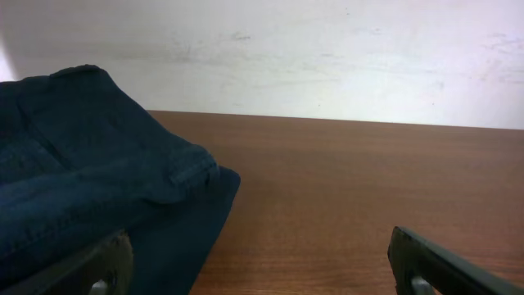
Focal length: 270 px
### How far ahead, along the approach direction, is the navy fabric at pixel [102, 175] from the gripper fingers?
That'd be 0.088m.

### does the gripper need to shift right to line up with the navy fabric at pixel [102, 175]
No.

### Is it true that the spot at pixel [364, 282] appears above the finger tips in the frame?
No.

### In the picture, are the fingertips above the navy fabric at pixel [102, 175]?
No.

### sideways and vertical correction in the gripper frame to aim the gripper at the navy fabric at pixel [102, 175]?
It's 0.113m left and 0.028m down in the gripper's frame.

